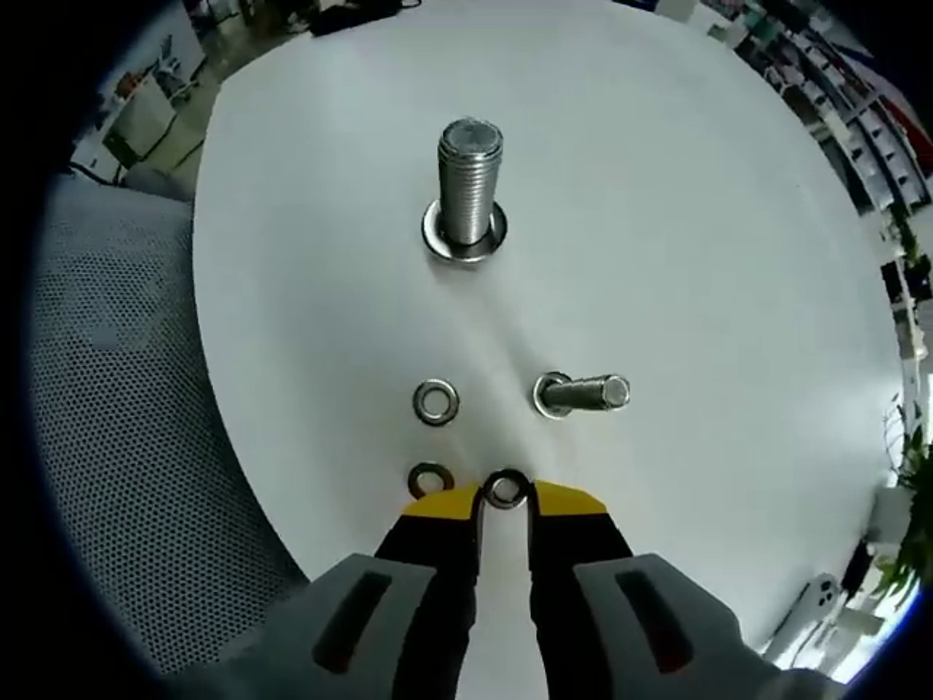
1. What's the actual width across the silver washer @ (435, 385), in cm? Tell me briefly.
I'd estimate 1.9 cm.
2. distance camera the silver washer @ (435, 385)
Report lengths in cm. Tell me briefly.
About 12.7 cm.
